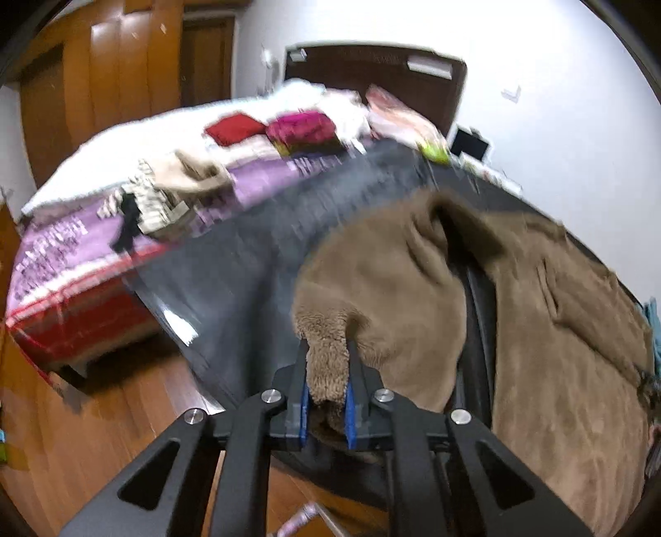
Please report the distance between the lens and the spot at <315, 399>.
0.085 m
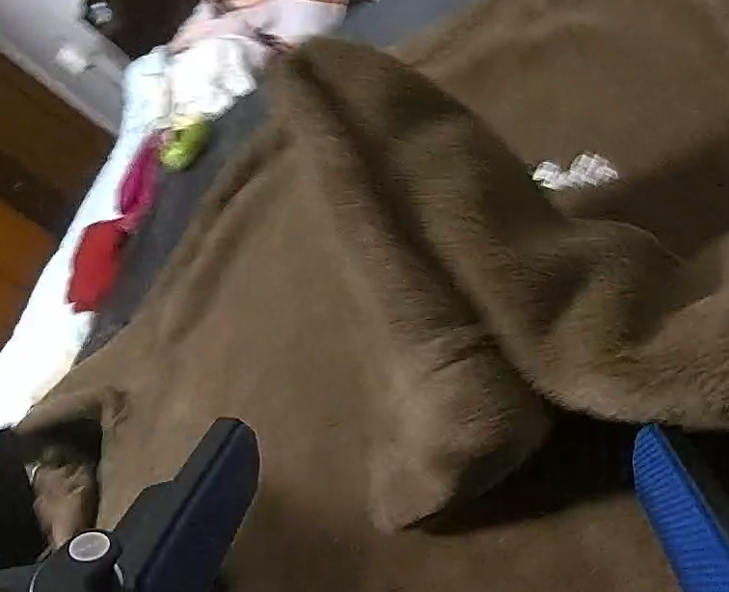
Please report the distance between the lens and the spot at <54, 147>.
3.733 m
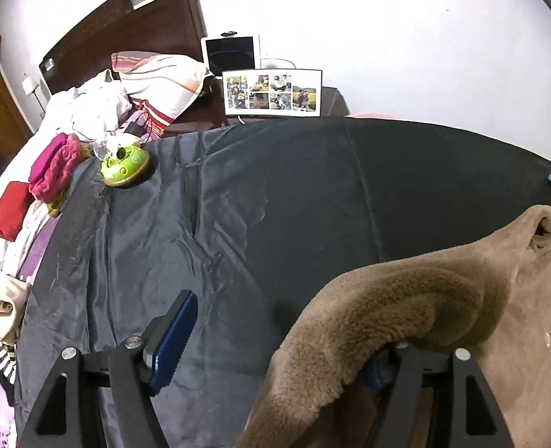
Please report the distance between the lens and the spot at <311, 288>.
0.175 m
